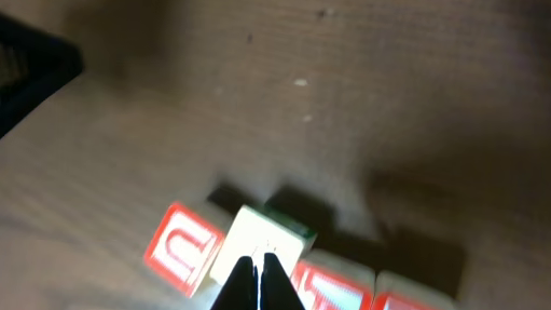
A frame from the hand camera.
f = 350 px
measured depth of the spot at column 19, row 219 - 218mm.
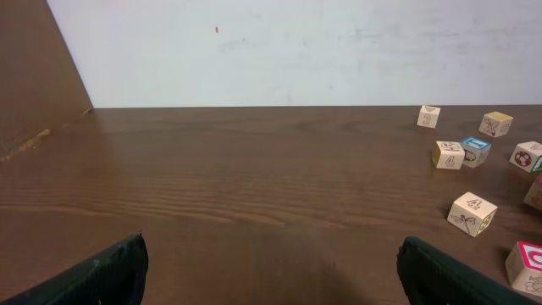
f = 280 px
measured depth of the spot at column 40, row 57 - 548mm.
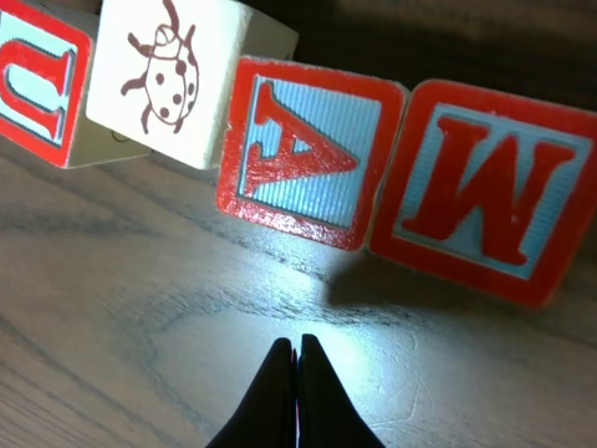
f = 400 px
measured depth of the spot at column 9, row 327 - 155mm.
